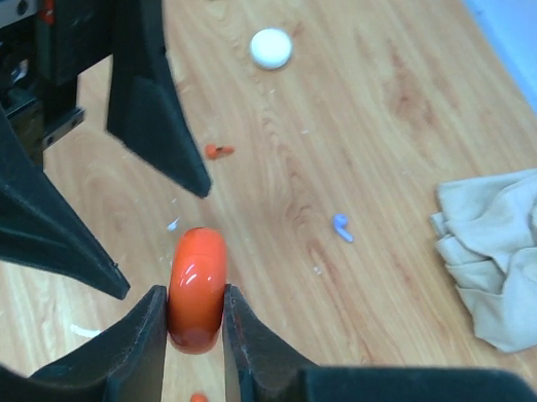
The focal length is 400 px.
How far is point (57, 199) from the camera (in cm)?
16.2
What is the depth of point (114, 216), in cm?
42.3
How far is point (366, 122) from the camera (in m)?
0.478
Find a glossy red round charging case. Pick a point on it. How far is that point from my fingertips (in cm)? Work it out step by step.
Where the fingertips would meet: pixel (195, 297), depth ≈ 14.9 cm
Glossy red round charging case: pixel (197, 269), depth ≈ 13.8 cm
Ahead = object depth − fingertip depth = 13.8 − 14.9 = -1.1 cm
Right of the fingertips ≈ 0.1 cm
Down from the fingertips ≈ -1.1 cm
Distance = √(ahead² + right² + down²) = √((-1.1)² + 0.1² + (-1.1)²) = 1.6 cm
